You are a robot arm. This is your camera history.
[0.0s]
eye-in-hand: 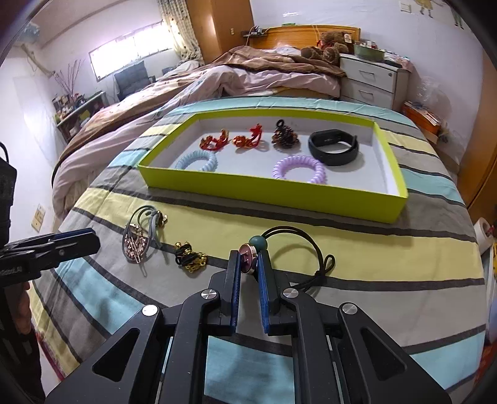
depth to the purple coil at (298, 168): 0.20 m
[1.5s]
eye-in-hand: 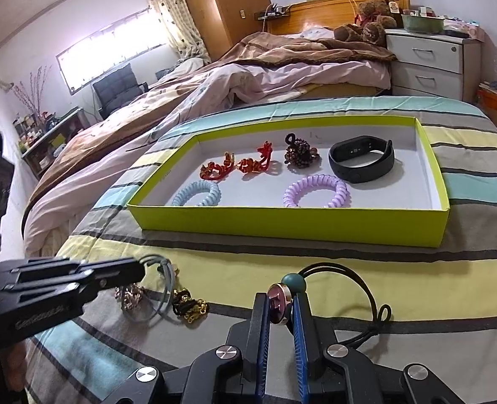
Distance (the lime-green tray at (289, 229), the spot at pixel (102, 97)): 2.84 m
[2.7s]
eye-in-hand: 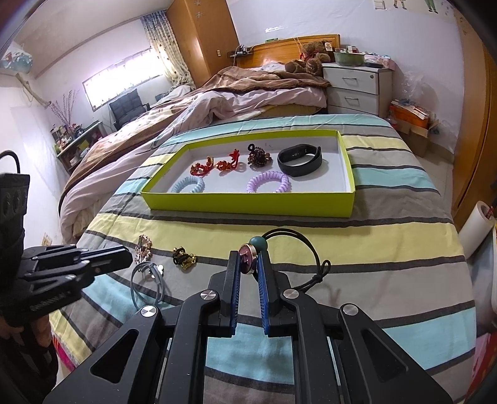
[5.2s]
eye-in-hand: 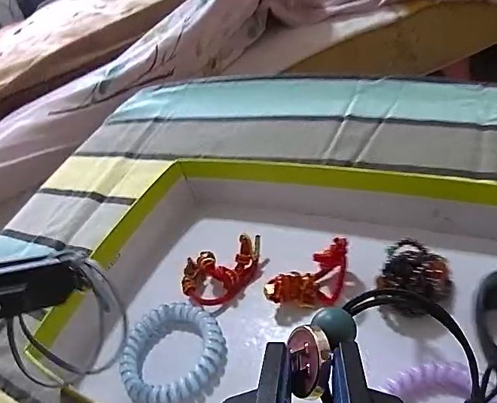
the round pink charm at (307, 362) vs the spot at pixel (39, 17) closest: The round pink charm at (307, 362)
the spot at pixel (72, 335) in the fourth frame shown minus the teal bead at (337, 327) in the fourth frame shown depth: 0.10 m
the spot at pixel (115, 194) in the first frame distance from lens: 0.22 m
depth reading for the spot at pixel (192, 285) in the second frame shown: 0.19 m
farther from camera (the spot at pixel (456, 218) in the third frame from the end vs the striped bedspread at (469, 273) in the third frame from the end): The spot at pixel (456, 218) in the third frame from the end
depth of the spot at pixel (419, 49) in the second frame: 0.83 m
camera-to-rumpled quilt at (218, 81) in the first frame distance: 0.67 m
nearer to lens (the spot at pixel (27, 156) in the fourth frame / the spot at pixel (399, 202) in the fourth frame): The spot at pixel (399, 202) in the fourth frame
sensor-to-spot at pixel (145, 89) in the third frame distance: 2.22 m
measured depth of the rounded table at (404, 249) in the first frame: 0.12 m
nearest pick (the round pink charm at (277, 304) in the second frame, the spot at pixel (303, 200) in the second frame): The round pink charm at (277, 304) in the second frame
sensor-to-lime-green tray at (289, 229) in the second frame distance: 0.18 m
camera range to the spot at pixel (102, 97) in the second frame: 2.25 m
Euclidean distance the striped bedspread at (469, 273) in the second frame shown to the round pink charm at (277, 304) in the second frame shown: 0.13 m
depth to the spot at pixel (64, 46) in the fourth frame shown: 0.82 m
